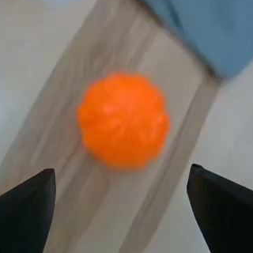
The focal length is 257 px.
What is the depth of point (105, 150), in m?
0.133
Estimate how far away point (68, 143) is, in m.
0.156
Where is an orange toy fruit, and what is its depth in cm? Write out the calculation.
Position in the image: (123, 118)
Endpoints: (122, 73), (122, 168)
Span in the image = 168 - 73 = 95 px
Real span ≈ 5.1 cm
Depth = focal length * real span / span in the image = 257 * 5.1 / 95 = 13.8 cm
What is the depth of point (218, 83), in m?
0.182
